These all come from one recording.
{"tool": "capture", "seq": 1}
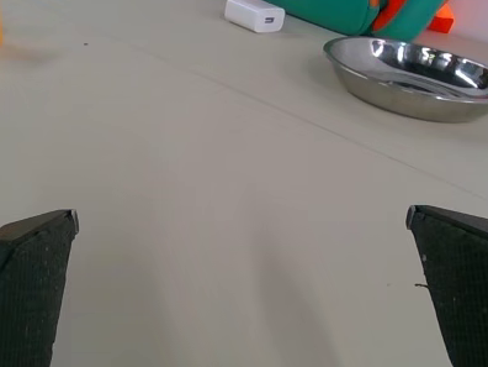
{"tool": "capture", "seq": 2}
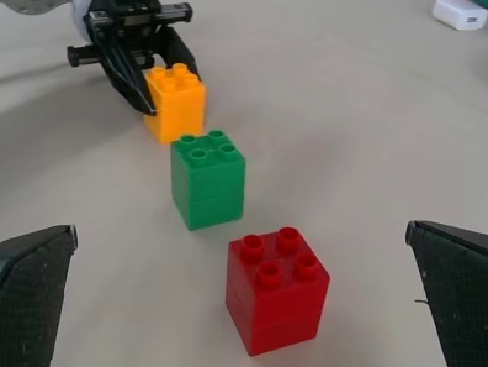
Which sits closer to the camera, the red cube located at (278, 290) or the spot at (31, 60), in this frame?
The red cube located at (278, 290).
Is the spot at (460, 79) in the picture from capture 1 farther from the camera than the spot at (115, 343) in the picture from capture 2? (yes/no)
Yes.
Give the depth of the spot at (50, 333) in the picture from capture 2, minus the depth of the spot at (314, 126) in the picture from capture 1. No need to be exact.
-22cm.
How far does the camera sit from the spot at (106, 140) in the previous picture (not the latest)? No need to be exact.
25cm.
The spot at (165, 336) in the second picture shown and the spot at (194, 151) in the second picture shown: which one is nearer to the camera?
The spot at (165, 336) in the second picture shown.
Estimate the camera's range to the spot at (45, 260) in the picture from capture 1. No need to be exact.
8cm.
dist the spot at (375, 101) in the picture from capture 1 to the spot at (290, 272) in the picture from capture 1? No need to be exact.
21cm.
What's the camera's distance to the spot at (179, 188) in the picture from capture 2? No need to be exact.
27cm.
